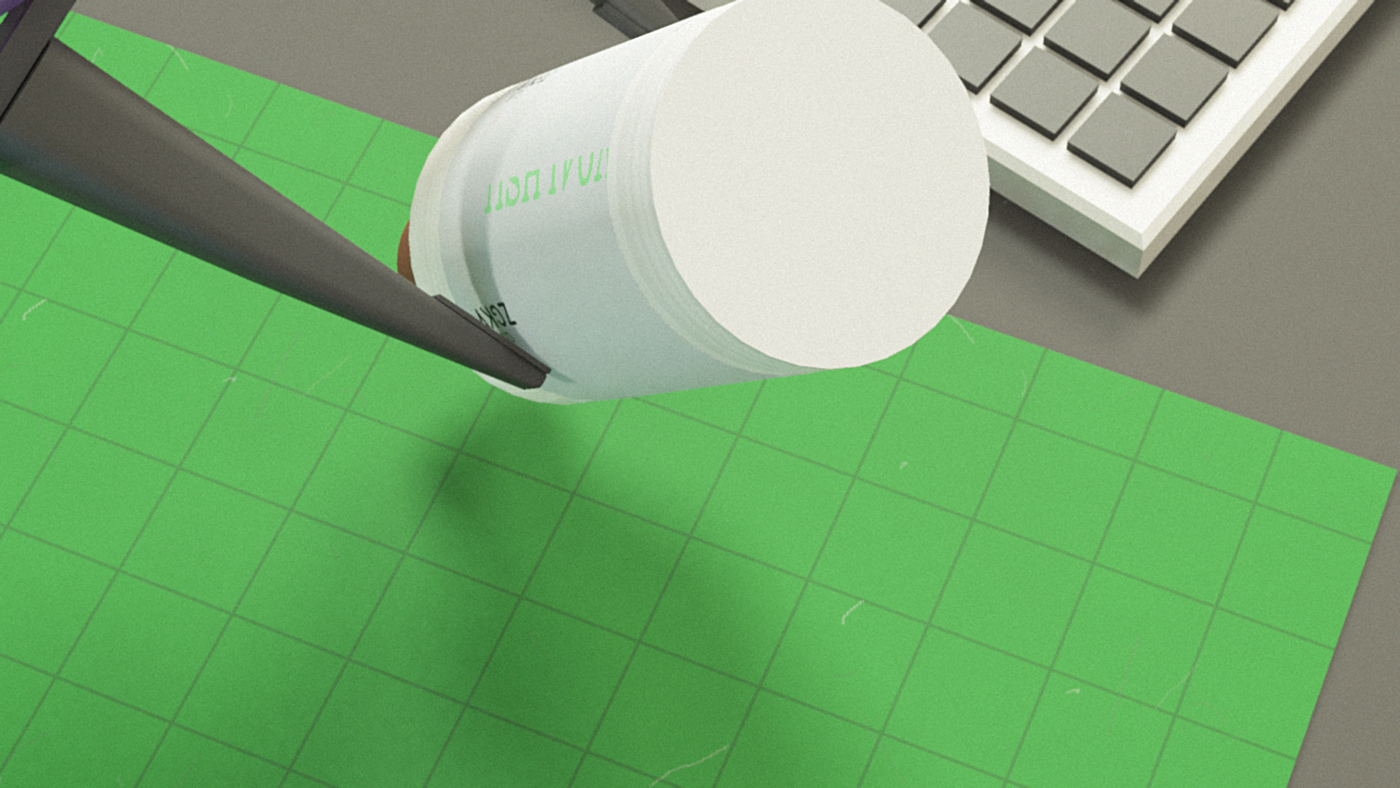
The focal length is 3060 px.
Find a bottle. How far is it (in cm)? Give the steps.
Location: (711, 202)
Opposite edges: (666, 27), (715, 385)
Size in the image = sqrt((715 - 666)**2 + (385 - 27)**2) = 361 px
Actual size ~ 5.7 cm
Depth = focal length * actual size / size in the image = 3060 * 5.7 / 361 = 48.3 cm
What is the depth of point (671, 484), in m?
0.592
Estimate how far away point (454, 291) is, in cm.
52.0
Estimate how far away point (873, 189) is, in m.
0.463
